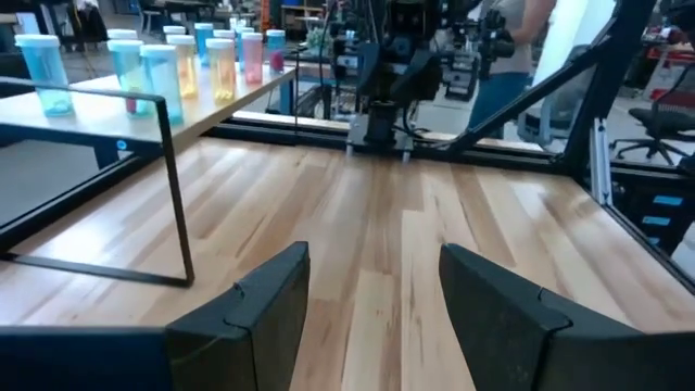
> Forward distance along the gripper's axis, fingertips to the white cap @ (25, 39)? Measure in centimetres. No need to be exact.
20
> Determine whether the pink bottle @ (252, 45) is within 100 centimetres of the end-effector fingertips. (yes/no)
yes
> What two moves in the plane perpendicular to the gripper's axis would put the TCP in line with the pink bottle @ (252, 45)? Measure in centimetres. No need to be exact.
14 to the left / 9 up
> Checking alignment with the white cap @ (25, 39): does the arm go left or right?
left
